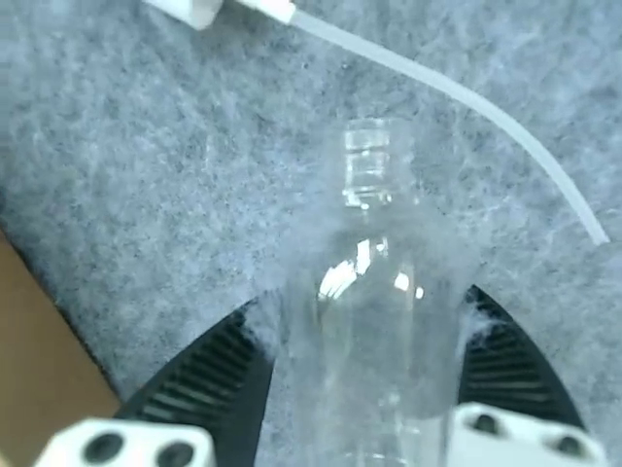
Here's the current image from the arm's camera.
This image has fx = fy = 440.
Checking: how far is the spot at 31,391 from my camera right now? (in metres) 0.115
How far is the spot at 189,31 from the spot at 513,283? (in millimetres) 103
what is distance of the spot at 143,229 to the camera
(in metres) 0.124
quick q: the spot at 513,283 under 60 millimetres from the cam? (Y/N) N
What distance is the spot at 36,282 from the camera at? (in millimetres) 130
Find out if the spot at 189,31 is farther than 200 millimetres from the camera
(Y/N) N
